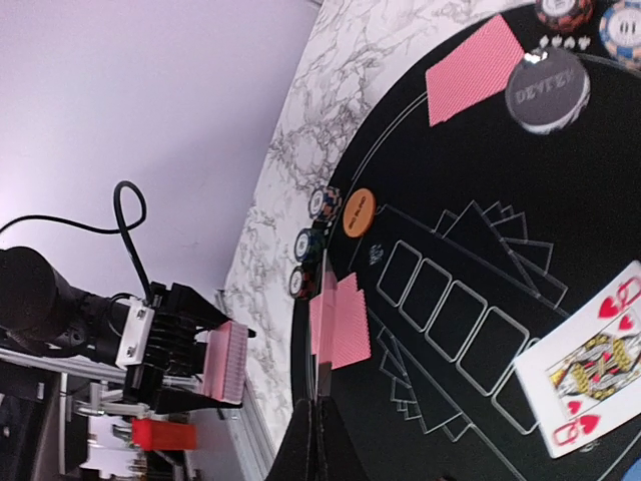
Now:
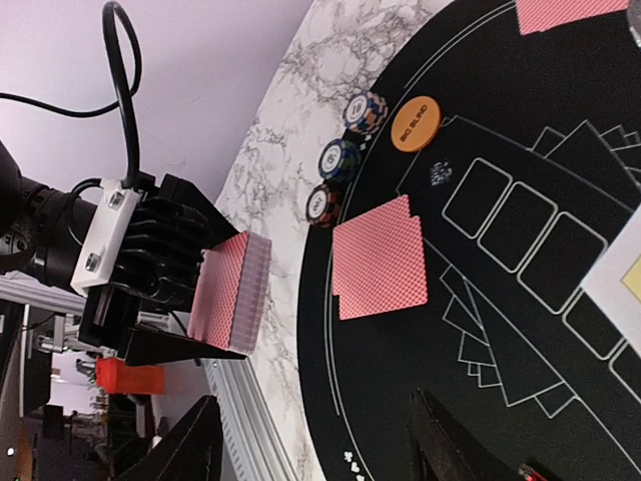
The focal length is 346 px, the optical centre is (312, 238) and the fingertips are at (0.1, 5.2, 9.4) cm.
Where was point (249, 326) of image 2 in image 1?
[236, 384]
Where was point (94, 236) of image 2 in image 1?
[130, 336]
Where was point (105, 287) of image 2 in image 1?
[139, 365]
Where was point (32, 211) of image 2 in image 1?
[82, 313]
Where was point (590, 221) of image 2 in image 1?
[474, 287]
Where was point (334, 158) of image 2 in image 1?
[303, 245]
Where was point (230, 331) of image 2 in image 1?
[223, 388]
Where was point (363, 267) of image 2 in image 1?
[328, 331]
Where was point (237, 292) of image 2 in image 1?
[226, 362]
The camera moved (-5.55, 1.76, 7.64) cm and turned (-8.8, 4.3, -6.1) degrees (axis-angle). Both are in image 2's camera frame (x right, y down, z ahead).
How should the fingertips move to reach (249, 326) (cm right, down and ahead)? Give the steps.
In image 1: (236, 384)
Lens distortion: too large to triangulate
Estimated depth ≈ 16.7 cm
Right of the camera ≈ -3.1 cm
Down from the camera ≈ 4.4 cm
From the fingertips = (right, down, depth) − fingertips = (-3.1, 4.4, 16.7) − (0.1, 5.2, 9.4) = (-3.2, -0.8, 7.3) cm
Between the fingers? no
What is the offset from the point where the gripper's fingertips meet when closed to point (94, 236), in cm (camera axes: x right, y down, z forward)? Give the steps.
In image 1: (130, 336)
Lens distortion: too large to triangulate
Estimated depth ≈ 12.3 cm
Right of the camera ≈ -9.0 cm
Down from the camera ≈ -0.1 cm
From the fingertips = (right, down, depth) − fingertips = (-9.0, -0.1, 12.3) − (0.1, 5.2, 9.4) = (-9.1, -5.3, 2.9) cm
Between the fingers? no
